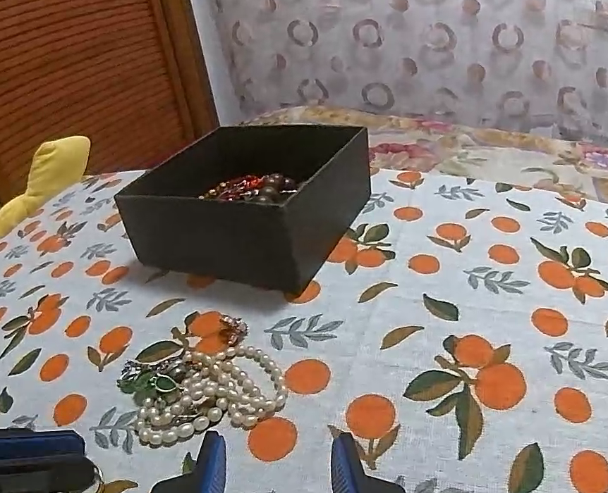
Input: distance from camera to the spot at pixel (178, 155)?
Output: 1.0 ft
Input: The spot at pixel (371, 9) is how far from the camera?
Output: 6.0 ft
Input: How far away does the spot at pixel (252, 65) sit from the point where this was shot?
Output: 7.2 ft
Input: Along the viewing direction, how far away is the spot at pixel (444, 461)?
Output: 0.5 ft
